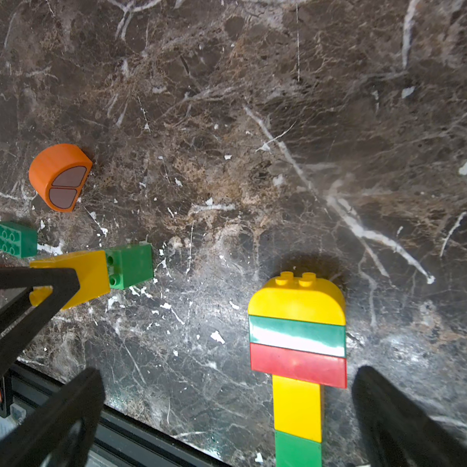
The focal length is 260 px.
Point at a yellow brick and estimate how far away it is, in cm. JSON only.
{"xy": [297, 396], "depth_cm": 17.7}
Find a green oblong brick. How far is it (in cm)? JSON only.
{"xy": [316, 337], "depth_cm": 16.8}
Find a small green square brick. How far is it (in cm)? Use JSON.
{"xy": [297, 451], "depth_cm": 18.1}
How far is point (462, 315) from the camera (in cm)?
16.1
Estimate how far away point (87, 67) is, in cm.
27.1
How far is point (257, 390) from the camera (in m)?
0.224
